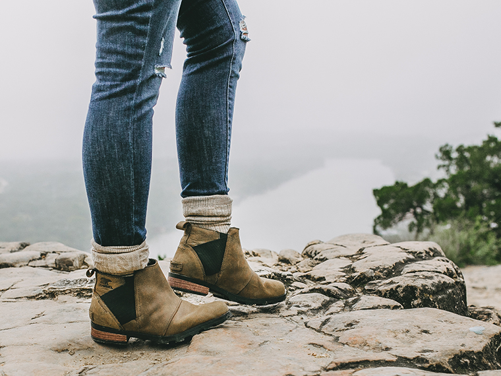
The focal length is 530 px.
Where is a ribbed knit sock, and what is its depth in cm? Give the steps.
Pixel: (120, 258)
Endpoints: (92, 258), (149, 257)
Size in pixels = √((149 - 92)² + (258 - 257)²) = 57 px
True size ≈ 10.3 cm
Distance = focal length × true size / size in pixels = 530 × 10.3 / 57 = 95.8 cm
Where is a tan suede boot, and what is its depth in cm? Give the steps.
Pixel: (147, 309)
Endpoints: (91, 303), (226, 318)
Size in pixels = √((226 - 91)² + (318 - 303)²) = 136 px
True size ≈ 25.7 cm
Distance = focal length × true size / size in pixels = 530 × 25.7 / 136 = 100.2 cm
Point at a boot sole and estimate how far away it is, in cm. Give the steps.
Pixel: (124, 336)
Endpoints: (90, 336), (230, 316)
Size in pixels = √((230 - 90)² + (336 - 316)²) = 141 px
True size ≈ 27.0 cm
Distance = focal length × true size / size in pixels = 530 × 27.0 / 141 = 101.5 cm
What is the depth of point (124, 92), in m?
0.897
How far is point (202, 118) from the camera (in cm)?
108.2
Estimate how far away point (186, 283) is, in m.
1.161
